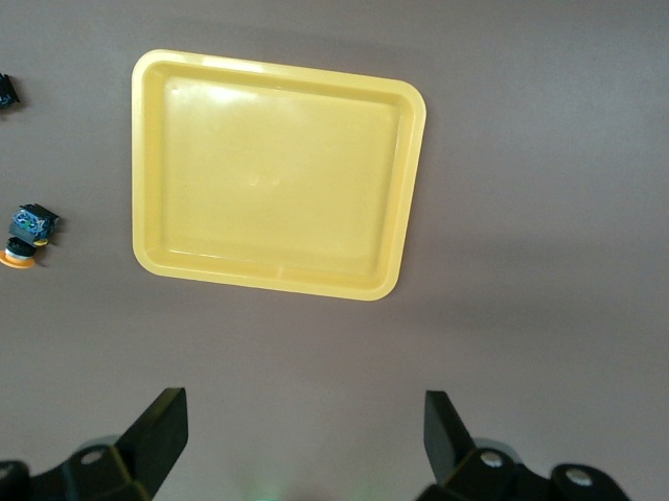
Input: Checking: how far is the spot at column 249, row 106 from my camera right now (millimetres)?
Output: 485
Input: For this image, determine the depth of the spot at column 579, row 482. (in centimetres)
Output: 9.3
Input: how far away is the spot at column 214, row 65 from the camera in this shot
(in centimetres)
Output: 45.4
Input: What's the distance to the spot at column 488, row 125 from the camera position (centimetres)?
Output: 48.8
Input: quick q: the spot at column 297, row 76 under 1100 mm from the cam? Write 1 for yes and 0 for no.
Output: 1
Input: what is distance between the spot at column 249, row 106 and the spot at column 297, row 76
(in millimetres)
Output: 72
